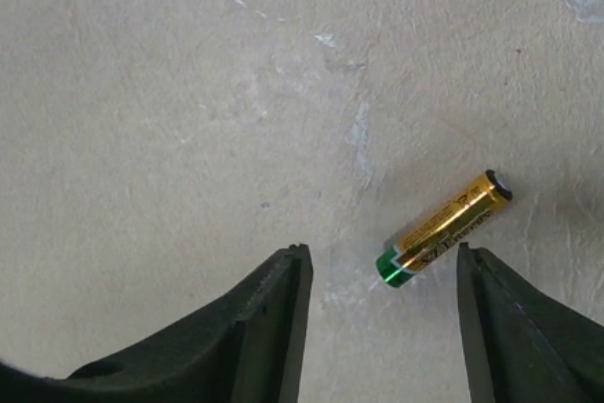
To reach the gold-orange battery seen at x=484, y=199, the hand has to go right.
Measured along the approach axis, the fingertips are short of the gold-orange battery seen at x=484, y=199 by 1.6 cm.
